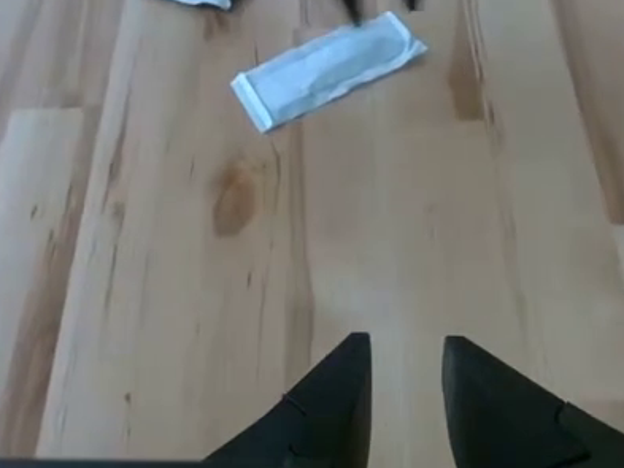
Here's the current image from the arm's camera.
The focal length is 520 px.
**Question:** What left-right and up-down translation of the end effector aligns it with the long plain white wrapper at (358, 54), leaving depth alone?
a. left: 1.5 cm, down: 7.2 cm
b. left: 1.5 cm, up: 7.2 cm
**Answer:** b

**Question:** How far is the long plain white wrapper at (358, 54) from where the picture was taken?
a. 46.9 cm
b. 25.2 cm
**Answer:** b

